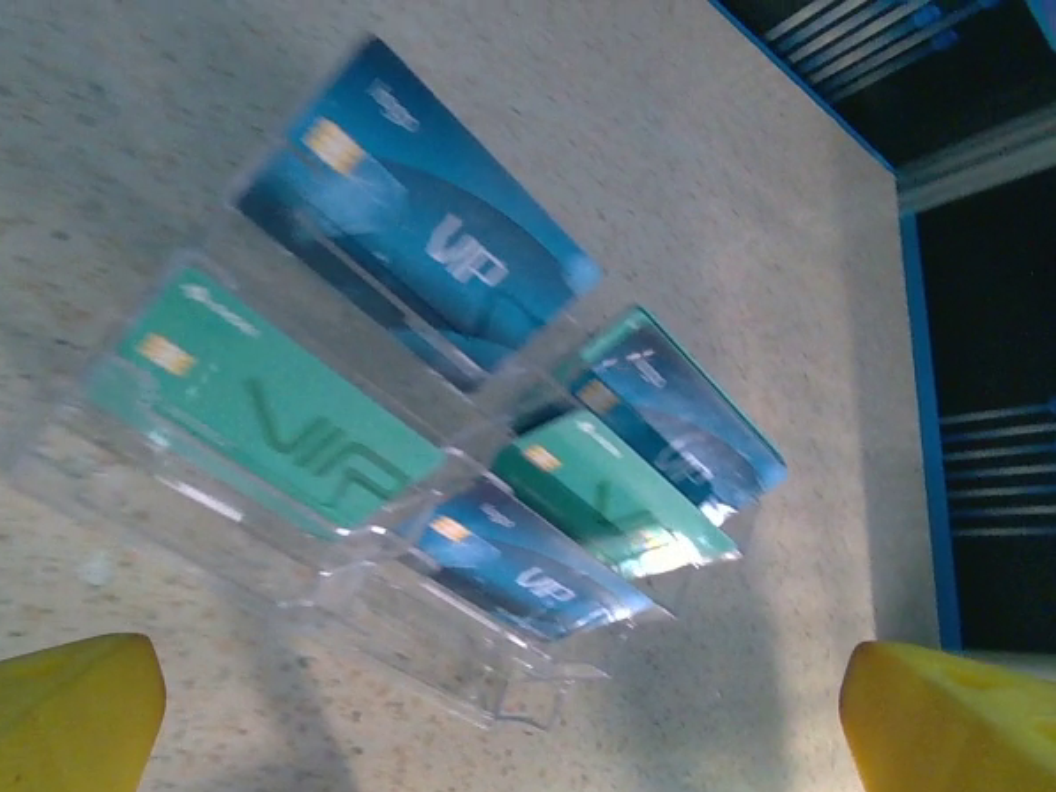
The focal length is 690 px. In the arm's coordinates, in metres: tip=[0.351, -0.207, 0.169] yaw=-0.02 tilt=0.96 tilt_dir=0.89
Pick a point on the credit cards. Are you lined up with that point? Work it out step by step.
Credit cards: at (305, 426)
Where the gripper would land, going straight down: (164, 622)
Error right in the image ≈ 0.016 m
Error up in the image ≈ 0.054 m
Image right, in the arm's axes = (cos(yaw), sin(yaw)) = (cos(-0.02), sin(-0.02)) = (1.000, -0.020)
Image up, in the arm's axes = (-sin(yaw), cos(yaw)) = (0.020, 1.000)
Move = error right * image right + error up * image up = 0.016 * (1.000, -0.020) + 0.054 * (0.020, 1.000) = (0.017, 0.054) m
Target = tip + move = (0.351, -0.207) + (0.017, 0.054) = (0.368, -0.153) m
Distance to move = sqrt(0.017^2 + 0.054^2) = 0.057 m
Lined up (within 0.02 m)? 0.057 >= 0.02, so no
